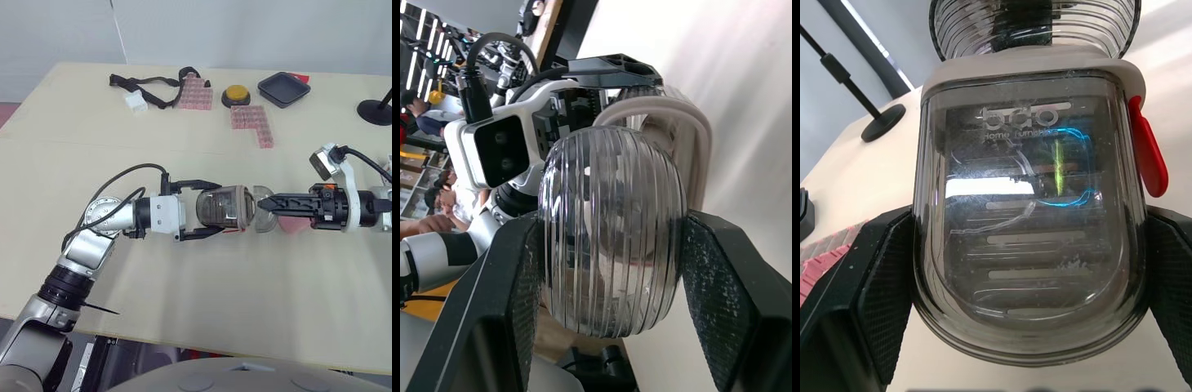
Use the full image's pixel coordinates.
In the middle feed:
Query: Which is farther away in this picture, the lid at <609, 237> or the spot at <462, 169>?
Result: spot at <462, 169>
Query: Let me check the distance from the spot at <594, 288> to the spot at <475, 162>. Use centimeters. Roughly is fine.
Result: 13
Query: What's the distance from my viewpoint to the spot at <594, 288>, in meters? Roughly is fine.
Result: 0.09
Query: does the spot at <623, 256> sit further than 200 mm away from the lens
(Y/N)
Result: N
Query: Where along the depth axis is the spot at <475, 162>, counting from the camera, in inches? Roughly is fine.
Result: 7
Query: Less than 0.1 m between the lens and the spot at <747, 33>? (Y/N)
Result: N
